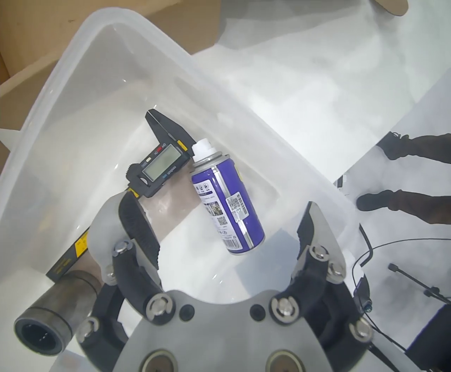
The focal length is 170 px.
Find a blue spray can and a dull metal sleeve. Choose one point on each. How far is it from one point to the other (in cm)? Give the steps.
Blue spray can: at (226, 203), depth ≈ 14.9 cm
Dull metal sleeve: at (60, 305), depth ≈ 14.7 cm
Difference in the image plane ≈ 18.7 cm
Depth difference = 14.9 - 14.7 = 0.2 cm
Total distance = √(difference in the image plane² + depth difference²) = √(18.7² + 0.2²) = 18.7 cm
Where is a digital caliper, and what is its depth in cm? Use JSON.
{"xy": [161, 170], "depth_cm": 16.6}
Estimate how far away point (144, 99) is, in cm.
16.8
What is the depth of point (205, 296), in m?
0.22
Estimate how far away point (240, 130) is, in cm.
18.5
